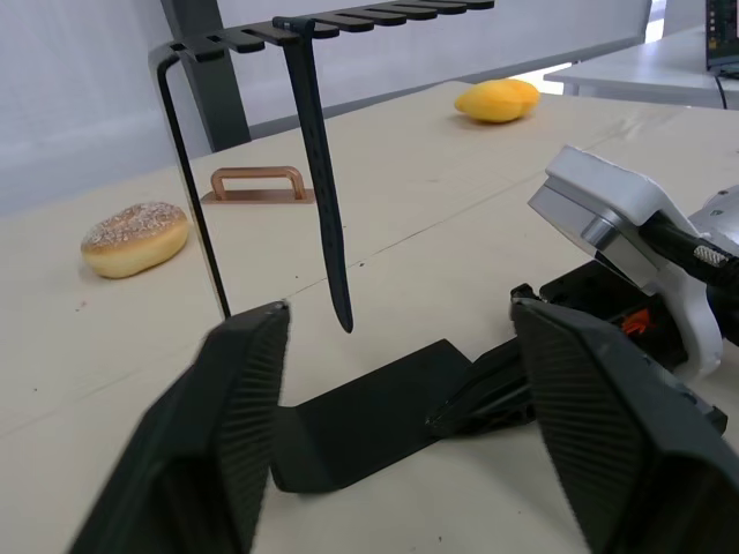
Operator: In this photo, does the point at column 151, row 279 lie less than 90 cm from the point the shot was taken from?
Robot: yes
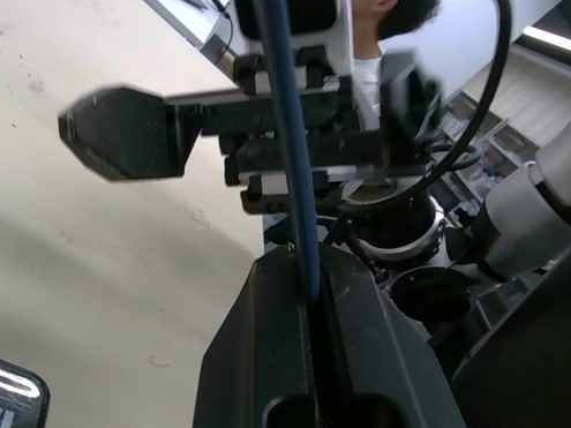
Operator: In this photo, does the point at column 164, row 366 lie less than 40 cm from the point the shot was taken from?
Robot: yes
